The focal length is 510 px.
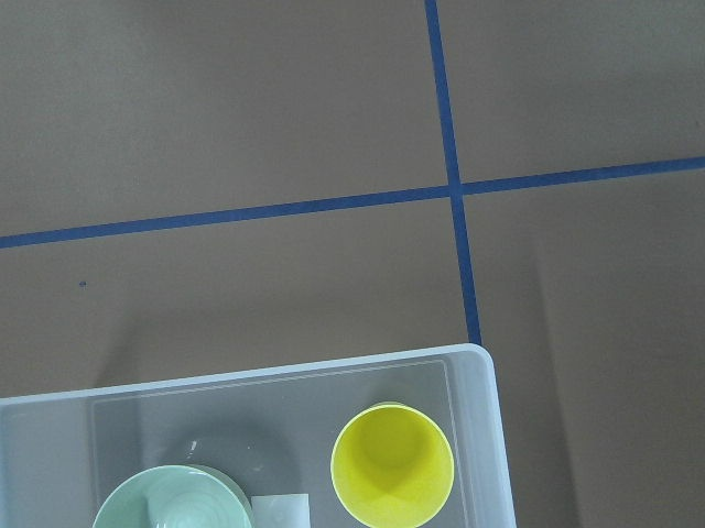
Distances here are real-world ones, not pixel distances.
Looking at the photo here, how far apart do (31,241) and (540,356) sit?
43.5cm

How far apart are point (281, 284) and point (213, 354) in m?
0.080

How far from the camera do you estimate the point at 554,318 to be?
41.0cm

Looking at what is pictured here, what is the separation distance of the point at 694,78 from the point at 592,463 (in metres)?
0.328

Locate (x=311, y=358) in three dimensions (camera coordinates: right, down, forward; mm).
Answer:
(-34, 74, 416)

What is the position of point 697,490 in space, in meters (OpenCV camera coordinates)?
(0.266, 0.172, 0.392)

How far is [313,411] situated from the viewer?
410 mm

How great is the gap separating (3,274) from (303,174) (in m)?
0.269

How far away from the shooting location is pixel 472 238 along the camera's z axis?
42.0cm

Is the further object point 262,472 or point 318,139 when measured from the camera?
point 318,139

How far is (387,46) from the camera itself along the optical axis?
440mm

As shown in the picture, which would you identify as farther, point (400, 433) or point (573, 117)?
point (573, 117)

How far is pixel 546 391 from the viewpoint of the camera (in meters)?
0.405

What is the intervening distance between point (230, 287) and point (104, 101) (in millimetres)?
201

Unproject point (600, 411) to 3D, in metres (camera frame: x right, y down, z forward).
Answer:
(0.194, 0.114, 0.401)

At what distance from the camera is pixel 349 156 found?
0.432m

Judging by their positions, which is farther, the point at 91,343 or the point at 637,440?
the point at 91,343

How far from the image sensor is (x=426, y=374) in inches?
16.11

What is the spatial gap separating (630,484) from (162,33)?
0.539 meters

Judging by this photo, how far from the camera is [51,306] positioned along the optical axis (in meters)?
0.430

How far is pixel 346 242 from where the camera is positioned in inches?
16.71
